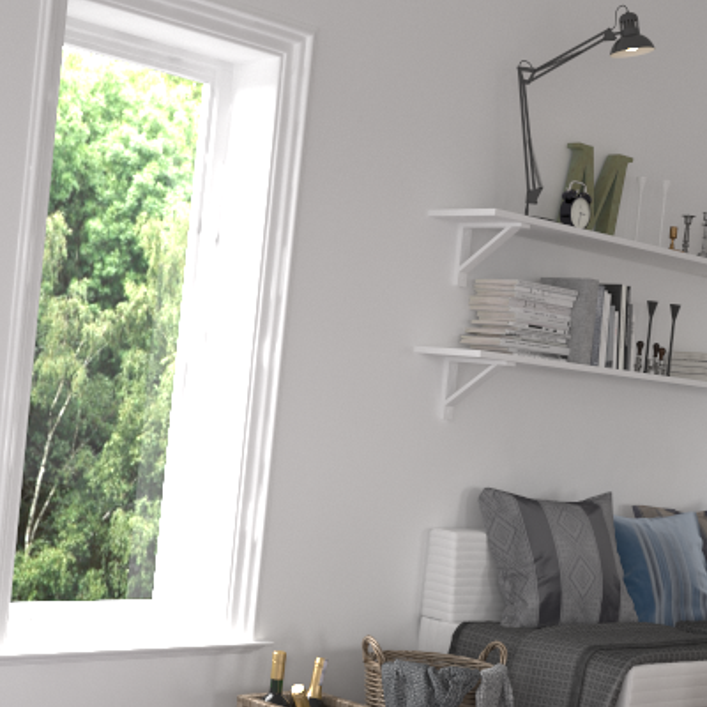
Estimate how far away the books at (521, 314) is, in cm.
491.0
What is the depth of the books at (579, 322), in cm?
499.2
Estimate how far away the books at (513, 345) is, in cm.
488.8
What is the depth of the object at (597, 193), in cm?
517.2
